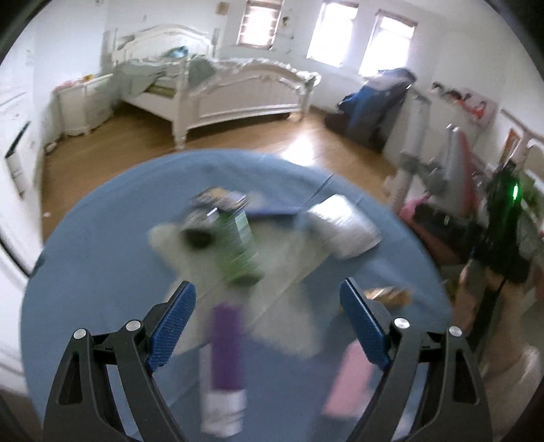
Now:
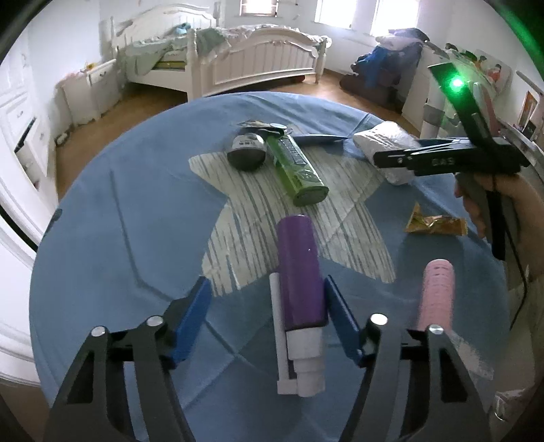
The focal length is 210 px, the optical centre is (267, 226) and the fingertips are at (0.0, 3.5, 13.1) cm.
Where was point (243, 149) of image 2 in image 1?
[194, 229]
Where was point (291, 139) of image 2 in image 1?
[240, 219]
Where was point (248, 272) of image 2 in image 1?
[188, 341]
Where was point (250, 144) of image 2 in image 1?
[200, 225]
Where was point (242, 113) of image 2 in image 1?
[204, 179]
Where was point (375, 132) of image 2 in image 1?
[326, 210]
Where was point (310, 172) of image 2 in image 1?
[248, 259]
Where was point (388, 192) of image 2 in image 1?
[331, 267]
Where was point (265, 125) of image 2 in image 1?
[219, 202]
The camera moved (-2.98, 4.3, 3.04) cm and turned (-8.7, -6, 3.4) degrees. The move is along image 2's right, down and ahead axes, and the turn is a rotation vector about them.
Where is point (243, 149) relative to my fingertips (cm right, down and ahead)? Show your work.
In image 1: (194, 229)
Lens distortion: too large to triangulate
Depth ≈ 18.1 cm
Right of the camera ≈ -2.2 cm
Down from the camera ≈ -7.0 cm
From the fingertips = (right, down, depth) − fingertips = (-2.2, -7.0, 18.1) − (0.0, 3.5, 13.1) = (-2.2, -10.5, 5.0) cm
Between the fingers? no
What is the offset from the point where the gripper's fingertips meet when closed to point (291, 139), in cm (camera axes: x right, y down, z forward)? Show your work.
In image 1: (240, 219)
Lens distortion: too large to triangulate
Depth ≈ 19.5 cm
Right of the camera ≈ 2.4 cm
Down from the camera ≈ -8.6 cm
From the fingertips = (right, down, depth) − fingertips = (2.4, -8.6, 19.5) − (0.0, 3.5, 13.1) = (2.4, -12.1, 6.4) cm
Between the fingers? no
